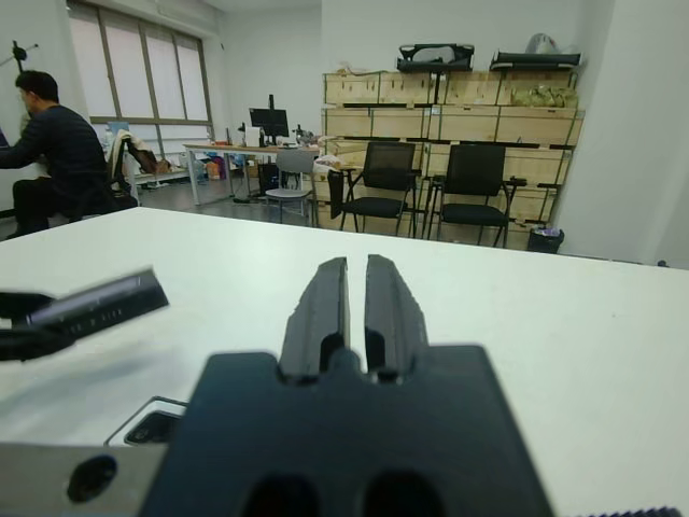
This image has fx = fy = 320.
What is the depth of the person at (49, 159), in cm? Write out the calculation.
Physical size: about 82.5 cm
Edges: (27, 70), (64, 216)
Size in pixels = sqrt((64 - 27)^2 + (216 - 70)^2) = 151 px
Distance from the camera = focal length * physical size / size in pixels = 320 * 82.5 / 151 = 174.8 cm
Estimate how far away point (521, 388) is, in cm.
30.9
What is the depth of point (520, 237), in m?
2.892
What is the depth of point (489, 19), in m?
2.824
